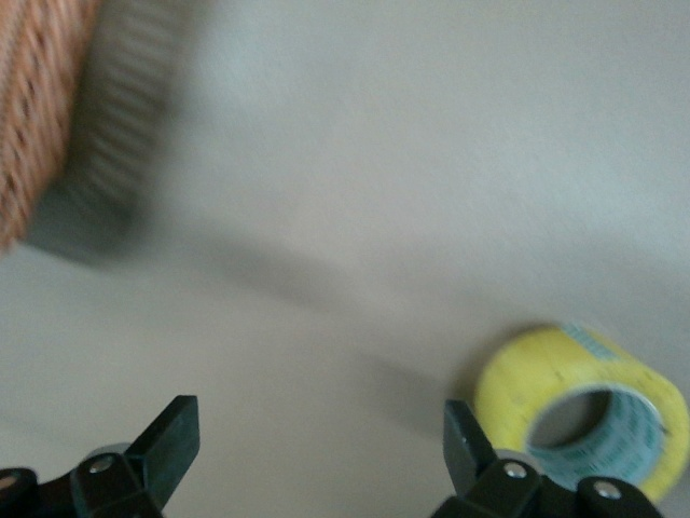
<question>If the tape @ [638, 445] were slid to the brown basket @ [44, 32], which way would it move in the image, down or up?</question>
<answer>up</answer>
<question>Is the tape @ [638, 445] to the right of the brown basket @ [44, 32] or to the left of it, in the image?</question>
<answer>right</answer>
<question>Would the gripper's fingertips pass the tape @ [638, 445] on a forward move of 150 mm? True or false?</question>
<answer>True</answer>
